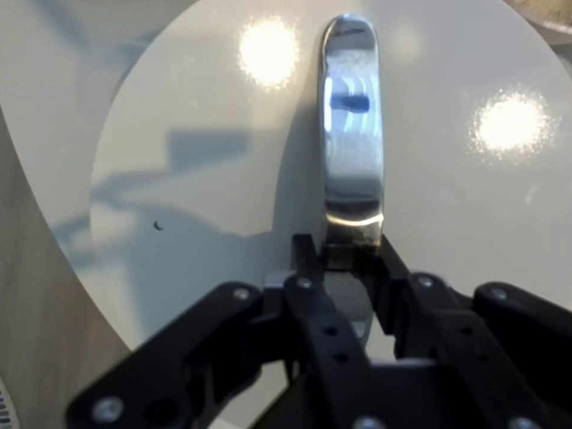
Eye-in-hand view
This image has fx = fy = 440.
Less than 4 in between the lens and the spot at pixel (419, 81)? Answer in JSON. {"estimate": false}
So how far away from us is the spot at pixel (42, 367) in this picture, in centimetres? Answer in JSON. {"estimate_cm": 133}
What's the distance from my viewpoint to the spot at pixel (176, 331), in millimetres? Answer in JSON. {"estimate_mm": 102}
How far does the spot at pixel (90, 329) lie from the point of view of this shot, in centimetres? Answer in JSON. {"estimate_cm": 128}
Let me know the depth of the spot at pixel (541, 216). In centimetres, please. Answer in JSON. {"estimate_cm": 19}
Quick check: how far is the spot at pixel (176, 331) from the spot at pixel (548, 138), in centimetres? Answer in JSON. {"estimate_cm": 16}
